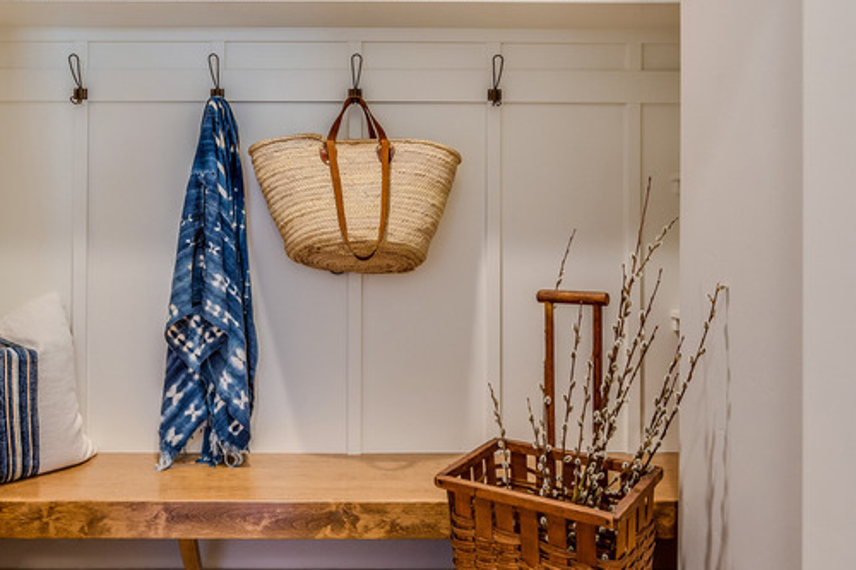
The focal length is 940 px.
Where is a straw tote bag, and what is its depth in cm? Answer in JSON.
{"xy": [355, 195], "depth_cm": 230.5}
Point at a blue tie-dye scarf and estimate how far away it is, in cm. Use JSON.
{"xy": [211, 307], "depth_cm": 240.4}
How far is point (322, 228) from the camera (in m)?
2.296
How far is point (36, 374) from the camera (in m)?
2.331
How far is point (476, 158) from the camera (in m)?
2.560
